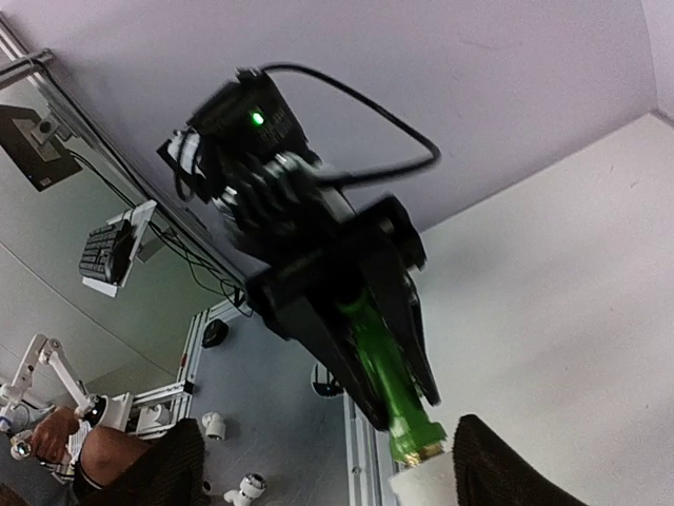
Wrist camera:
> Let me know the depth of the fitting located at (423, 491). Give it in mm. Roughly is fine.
123 millimeters
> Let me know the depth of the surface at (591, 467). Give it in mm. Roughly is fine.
291 millimeters
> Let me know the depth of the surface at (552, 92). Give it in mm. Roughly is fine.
552 millimeters
